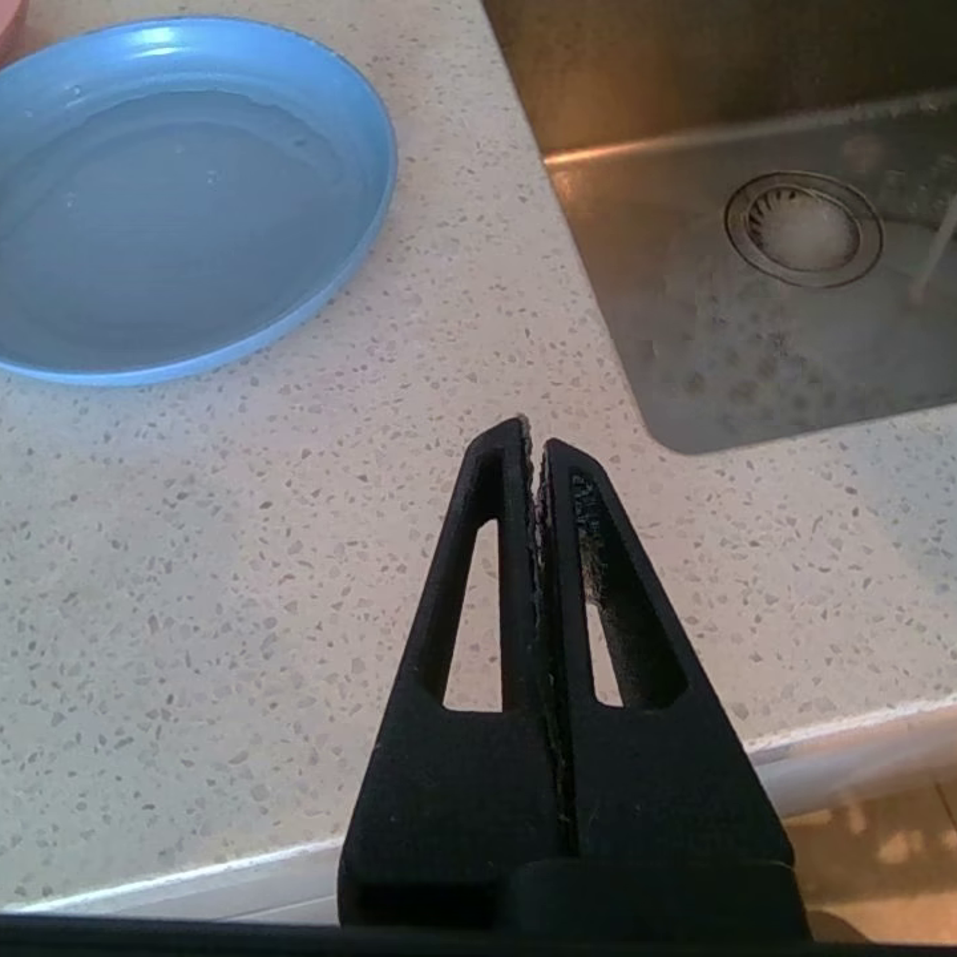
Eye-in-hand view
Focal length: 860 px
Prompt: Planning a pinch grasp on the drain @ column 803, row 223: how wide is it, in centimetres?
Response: Approximately 11.0 centimetres.

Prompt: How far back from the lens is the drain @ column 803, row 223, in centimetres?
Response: Roughly 61.6 centimetres from the viewpoint.

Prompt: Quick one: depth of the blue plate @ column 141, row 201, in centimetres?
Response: Estimated at 37.7 centimetres.

